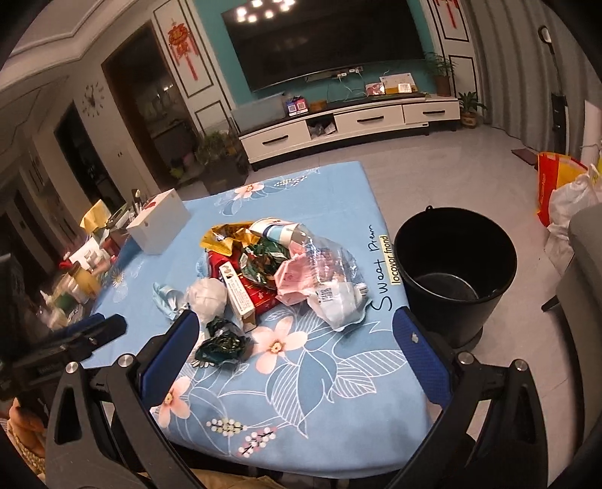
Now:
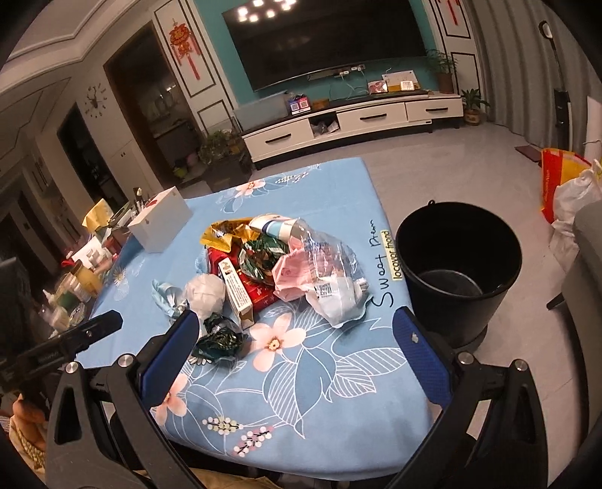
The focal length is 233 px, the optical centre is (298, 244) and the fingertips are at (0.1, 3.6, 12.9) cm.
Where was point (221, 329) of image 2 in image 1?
[224, 333]
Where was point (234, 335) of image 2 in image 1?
[237, 339]
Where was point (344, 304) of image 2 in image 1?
[344, 308]
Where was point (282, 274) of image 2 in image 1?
[285, 278]
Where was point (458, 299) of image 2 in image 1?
[454, 303]
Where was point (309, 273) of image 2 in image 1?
[310, 278]
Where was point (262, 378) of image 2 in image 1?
[264, 381]
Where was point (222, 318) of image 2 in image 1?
[225, 322]
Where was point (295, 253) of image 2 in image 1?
[297, 258]
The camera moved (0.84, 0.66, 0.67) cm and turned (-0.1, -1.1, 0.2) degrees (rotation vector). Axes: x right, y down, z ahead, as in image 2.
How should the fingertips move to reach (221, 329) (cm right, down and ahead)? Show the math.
In image 1: (224, 333)
Lens distortion: small
Corrected for the turn = (224, 333) rotated by (0.1, 1.1, -0.2) degrees = (229, 332)
Shift in x = 229 - 221 = 8 px, too small to triangulate
Estimated depth: about 28.4 cm
Right of the camera: about -10.2 cm
Down from the camera: about 11.3 cm
Offset = (right, down, depth) - fingertips = (-10.2, 11.3, 28.4) - (0.1, 3.6, 12.9) = (-10.3, 7.7, 15.5) cm
Would closing now pinch that exact spot? no
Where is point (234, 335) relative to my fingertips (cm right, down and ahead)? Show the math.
In image 1: (237, 339)
Lens distortion: small
Corrected for the turn = (237, 339) rotated by (0.1, 1.1, -0.2) degrees = (242, 338)
Shift in x = 242 - 234 = 8 px, too small to triangulate
Estimated depth: about 28.4 cm
Right of the camera: about -8.5 cm
Down from the camera: about 12.1 cm
Offset = (right, down, depth) - fingertips = (-8.5, 12.1, 28.4) - (0.1, 3.6, 12.9) = (-8.6, 8.5, 15.5) cm
Would closing now pinch that exact spot? no
